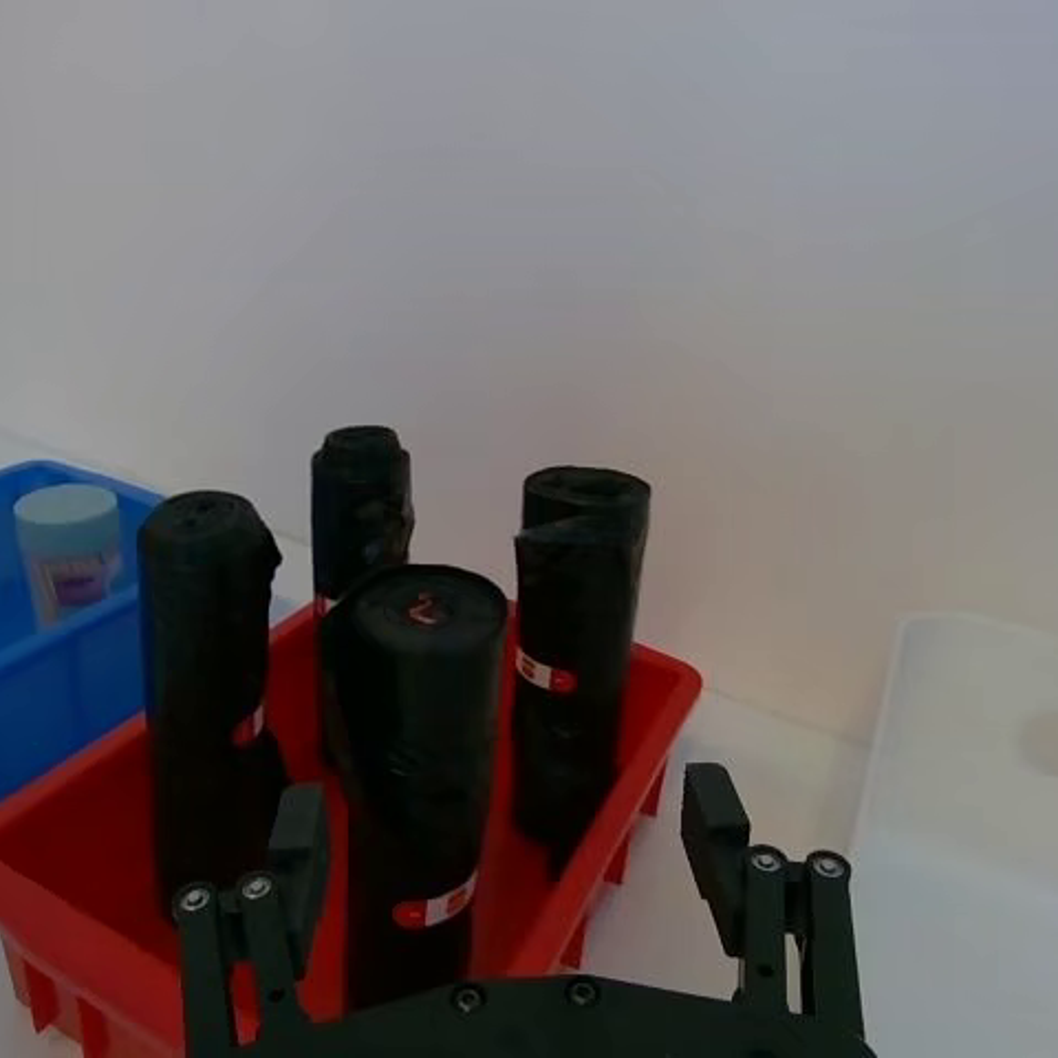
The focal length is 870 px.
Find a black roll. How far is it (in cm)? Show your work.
Location: (208, 549)
Endpoints: (147, 702), (263, 698)
Size in the image = √((263 − 147)² + (702 − 698)²) = 116 px
True size ≈ 3.6 cm
Distance from the camera = focal length × true size / size in the image = 870 × 3.6 / 116 = 27.0 cm
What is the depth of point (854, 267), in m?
0.375
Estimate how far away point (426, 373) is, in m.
0.506
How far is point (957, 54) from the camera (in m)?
0.331
